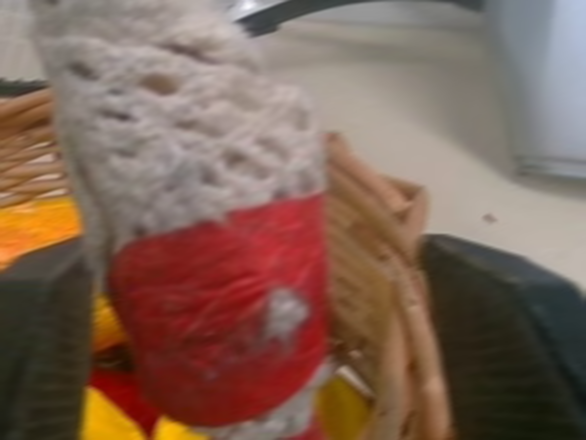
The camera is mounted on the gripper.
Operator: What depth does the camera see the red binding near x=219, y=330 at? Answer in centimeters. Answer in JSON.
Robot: {"result_cm": 7.8}
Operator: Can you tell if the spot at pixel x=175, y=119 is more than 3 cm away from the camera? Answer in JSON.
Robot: {"result": true}
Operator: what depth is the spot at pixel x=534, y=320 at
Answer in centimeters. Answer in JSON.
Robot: {"result_cm": 7.4}
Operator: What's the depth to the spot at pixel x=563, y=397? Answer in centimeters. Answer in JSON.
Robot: {"result_cm": 6.8}
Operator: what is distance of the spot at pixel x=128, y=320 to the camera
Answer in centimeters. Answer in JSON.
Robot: {"result_cm": 8.0}
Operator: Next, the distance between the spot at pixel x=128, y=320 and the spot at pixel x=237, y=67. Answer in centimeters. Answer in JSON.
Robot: {"result_cm": 3.1}
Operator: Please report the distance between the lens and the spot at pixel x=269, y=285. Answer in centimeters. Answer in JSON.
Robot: {"result_cm": 7.8}
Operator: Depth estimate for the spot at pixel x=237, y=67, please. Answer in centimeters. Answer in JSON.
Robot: {"result_cm": 8.0}
